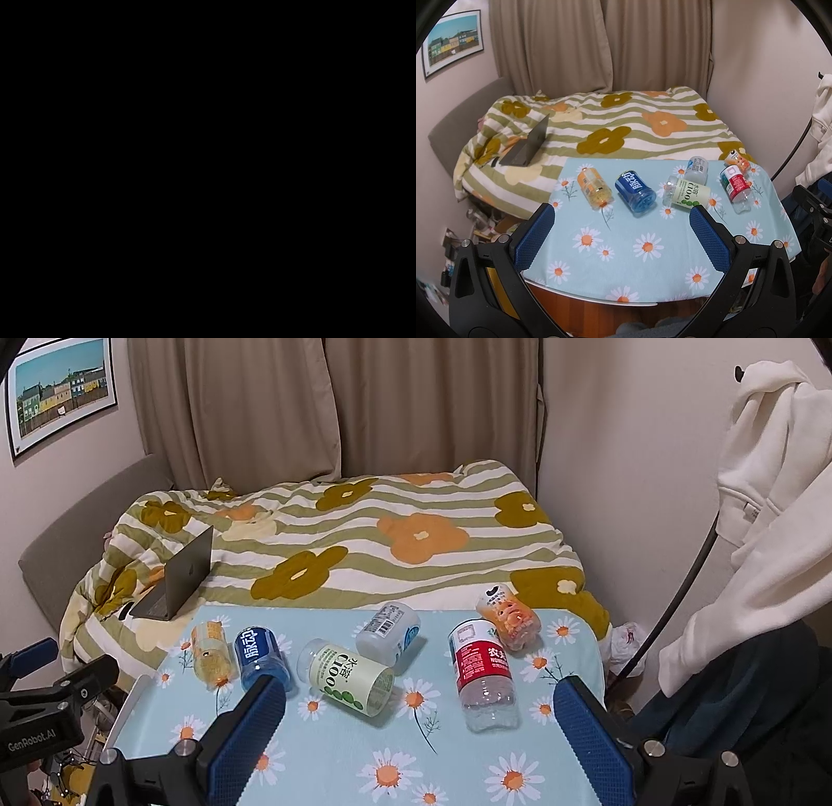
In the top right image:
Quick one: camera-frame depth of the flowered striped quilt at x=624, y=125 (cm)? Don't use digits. ninety-three centimetres
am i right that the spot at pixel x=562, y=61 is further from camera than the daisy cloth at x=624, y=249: yes
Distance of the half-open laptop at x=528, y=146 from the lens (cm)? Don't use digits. seventy-one centimetres
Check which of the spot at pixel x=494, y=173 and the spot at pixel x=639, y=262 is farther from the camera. the spot at pixel x=494, y=173
